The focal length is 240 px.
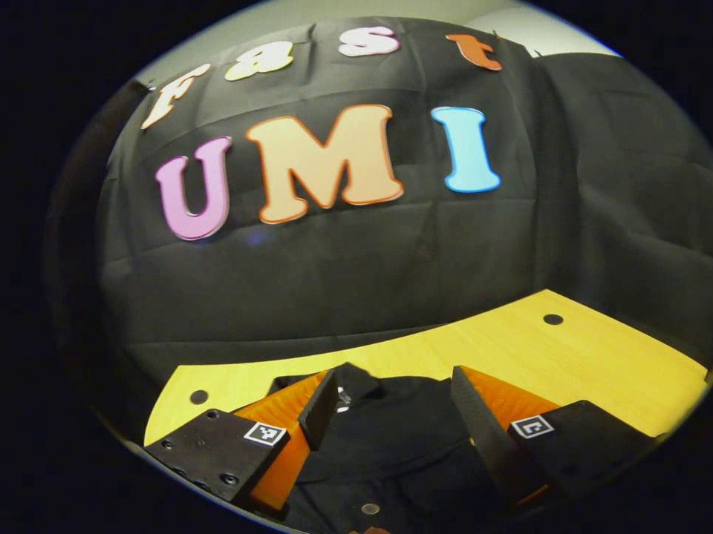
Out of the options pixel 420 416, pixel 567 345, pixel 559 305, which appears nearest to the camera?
pixel 420 416

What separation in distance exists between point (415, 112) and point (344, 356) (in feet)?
2.29

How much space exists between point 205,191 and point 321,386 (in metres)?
0.61

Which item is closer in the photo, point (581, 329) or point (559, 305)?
point (581, 329)

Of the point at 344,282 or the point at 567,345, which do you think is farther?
the point at 344,282

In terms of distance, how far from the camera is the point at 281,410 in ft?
0.29

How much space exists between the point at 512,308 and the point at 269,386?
601 millimetres

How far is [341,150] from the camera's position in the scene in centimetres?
49.5

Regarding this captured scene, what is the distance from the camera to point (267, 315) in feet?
1.87

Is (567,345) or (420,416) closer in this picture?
(420,416)

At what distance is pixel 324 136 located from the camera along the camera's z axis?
0.48 metres

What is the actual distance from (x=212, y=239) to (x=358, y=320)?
455mm

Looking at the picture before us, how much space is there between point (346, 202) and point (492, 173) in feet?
1.29

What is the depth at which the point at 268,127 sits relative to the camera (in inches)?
17.99

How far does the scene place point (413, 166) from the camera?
51.5 centimetres

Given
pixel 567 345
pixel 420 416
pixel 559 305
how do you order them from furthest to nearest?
pixel 559 305, pixel 567 345, pixel 420 416

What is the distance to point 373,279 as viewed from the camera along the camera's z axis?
1.910 feet

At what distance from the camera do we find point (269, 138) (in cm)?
46.5

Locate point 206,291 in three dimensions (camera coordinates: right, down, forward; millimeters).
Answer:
(-407, 70, 538)

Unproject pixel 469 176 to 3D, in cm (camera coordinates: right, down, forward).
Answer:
(27.3, -26.3, 49.9)

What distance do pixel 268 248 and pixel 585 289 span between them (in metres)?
0.98

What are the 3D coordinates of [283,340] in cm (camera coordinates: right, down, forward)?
(-20.4, 22.4, 58.9)

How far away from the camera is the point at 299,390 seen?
114 mm
